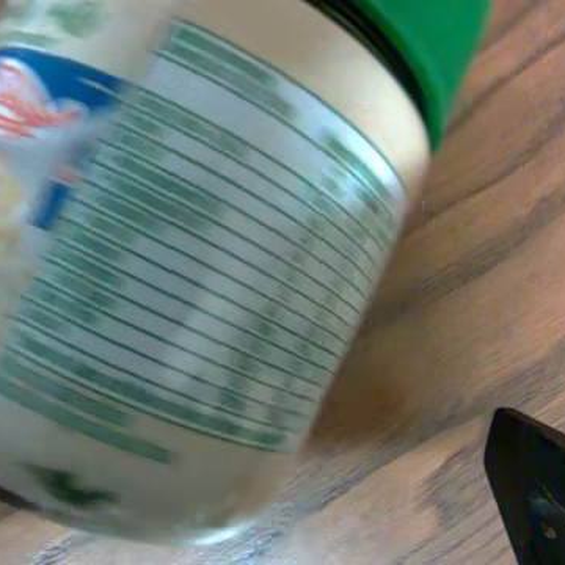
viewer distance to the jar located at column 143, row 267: 61 mm
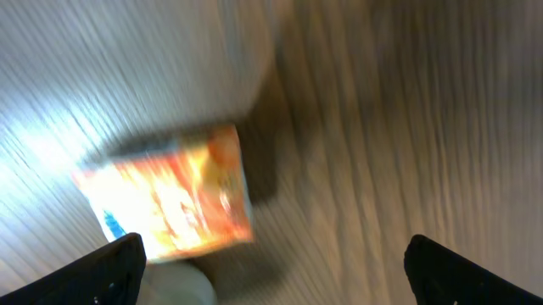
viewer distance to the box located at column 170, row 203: 126 mm
